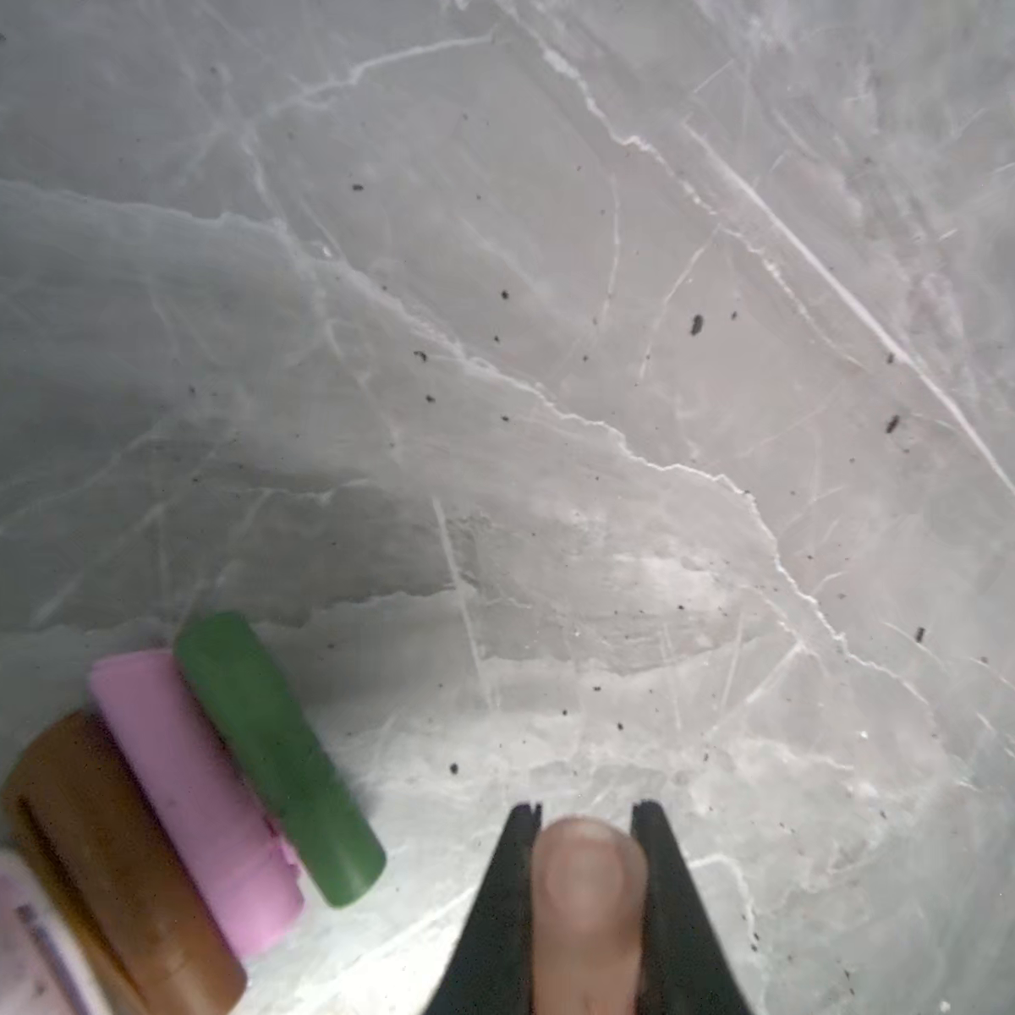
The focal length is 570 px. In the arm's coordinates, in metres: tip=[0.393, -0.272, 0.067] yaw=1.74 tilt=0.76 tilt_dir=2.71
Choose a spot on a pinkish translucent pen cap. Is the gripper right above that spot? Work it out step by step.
Pinkish translucent pen cap: at (233, 851)
Going straight down, the gripper lands at: (486, 763)
Error right in the picture ≈ -0.052 m
Error up in the picture ≈ -0.005 m
Picture right, in the arm's axes = (cos(yaw), sin(yaw)) = (cos(1.74), sin(1.74)) = (-0.168, 0.986)
Picture up, in the arm's axes = (-sin(yaw), cos(yaw)) = (-0.986, -0.168)
Move = error right × picture right + error up × picture up = -0.052 × (-0.168, 0.986) + (-0.005) × (-0.986, -0.168) = (0.014, -0.050) m
New position = tip + move = (0.393, -0.272) + (0.014, -0.050) = (0.407, -0.322) m
Length of the move = √(0.014² + (-0.050)²) = 0.052 m
Lined up (within 0.02 m)? 0.052 ≥ 0.02, so no
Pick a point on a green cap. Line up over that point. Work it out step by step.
Green cap: at (227, 667)
Going straight down, the gripper lands at: (486, 763)
Error right in the picture ≈ -0.054 m
Error up in the picture ≈ 0.027 m
Picture right, in the arm's axes = (cos(yaw), sin(yaw)) = (cos(1.74), sin(1.74)) = (-0.168, 0.986)
Picture up, in the arm's axes = (-sin(yaw), cos(yaw)) = (-0.986, -0.168)
Move = error right × picture right + error up × picture up = -0.054 × (-0.168, 0.986) + 0.027 × (-0.986, -0.168) = (-0.018, -0.058) m
New position = tip + move = (0.393, -0.272) + (-0.018, -0.058) = (0.375, -0.330) m
Length of the move = √((-0.018)² + (-0.058)²) = 0.061 m
Lined up before the move (within 0.02 m)? 0.061 ≥ 0.02, so no
